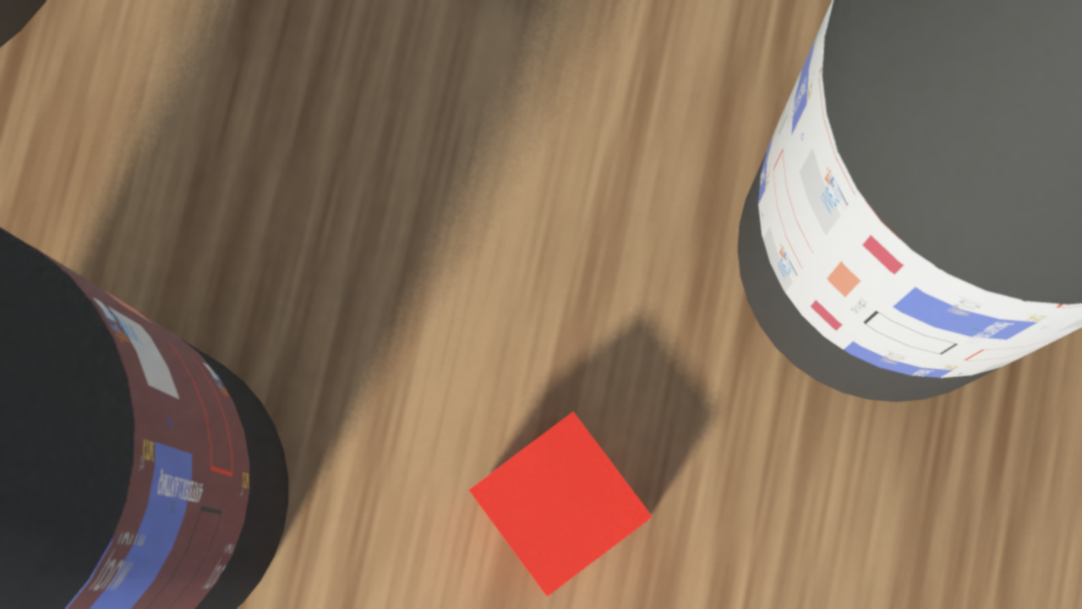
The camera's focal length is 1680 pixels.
Can you measure the surface at (909, 366) to the cube at pixel (560, 504)? Answer in a sentence.
The distance from the surface at (909, 366) to the cube at pixel (560, 504) is 67 mm.
What's the depth of the cube at pixel (560, 504) in this frame? Answer in a sentence.
By my estimate, the cube at pixel (560, 504) is 299 mm from the camera.
Check whether the distance from the camera to the surface at (908, 352) is below 600 mm. Write 1 for yes and 0 for no.
1
Is the gap between the camera and the surface at (1019, 287) smaller than 390 mm? Write 1 for yes and 0 for no.
1
How far does the camera sit from the surface at (189, 482)? Answer in a sentence.
The surface at (189, 482) appears at a camera distance of 241 mm.
Please report the distance between the lens and the surface at (821, 244). Answer in a sentence.
Along the camera's viewing axis, the surface at (821, 244) is 246 mm out.
Who's farther from the camera here, the surface at (909, 366) or the surface at (330, 578)? Answer in a sentence.
Of the surface at (909, 366) and the surface at (330, 578), the more distant from the viewpoint is the surface at (330, 578).
Tell me how far into the scene the surface at (1017, 14) sits, measured from the camera. Answer in a sentence.
The distance from the camera to the surface at (1017, 14) is 166 mm.
